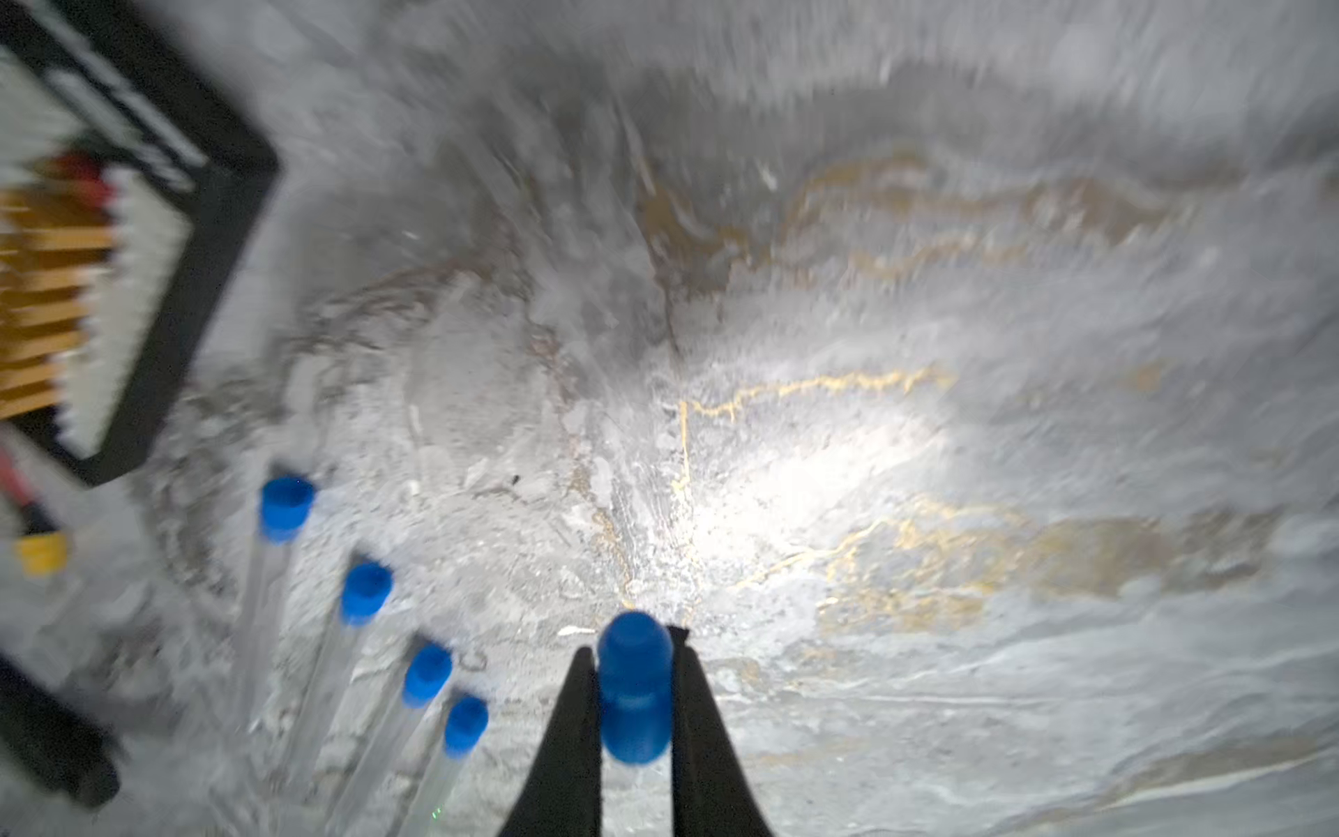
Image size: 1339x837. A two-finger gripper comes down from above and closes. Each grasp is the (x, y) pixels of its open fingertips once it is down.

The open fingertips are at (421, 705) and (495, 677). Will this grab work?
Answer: No

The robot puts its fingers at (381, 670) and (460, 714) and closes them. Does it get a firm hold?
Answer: No

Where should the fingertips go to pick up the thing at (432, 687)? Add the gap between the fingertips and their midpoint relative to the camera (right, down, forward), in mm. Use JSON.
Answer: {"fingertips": [[405, 647], [460, 687]], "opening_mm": 28, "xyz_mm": [-92, 102, 199]}

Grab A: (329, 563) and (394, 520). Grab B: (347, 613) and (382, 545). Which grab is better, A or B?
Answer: B

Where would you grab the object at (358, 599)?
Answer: [[333, 545], [410, 617]]

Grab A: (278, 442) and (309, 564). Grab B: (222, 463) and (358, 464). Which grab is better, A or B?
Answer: A

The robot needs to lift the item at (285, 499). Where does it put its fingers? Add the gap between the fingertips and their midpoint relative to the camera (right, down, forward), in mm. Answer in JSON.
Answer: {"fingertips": [[253, 453], [329, 548]], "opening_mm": 43, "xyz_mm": [-138, 33, 181]}

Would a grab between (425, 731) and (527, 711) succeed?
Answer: Yes

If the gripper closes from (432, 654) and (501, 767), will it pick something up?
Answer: No

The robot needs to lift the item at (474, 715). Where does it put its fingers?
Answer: [[418, 716], [527, 714]]

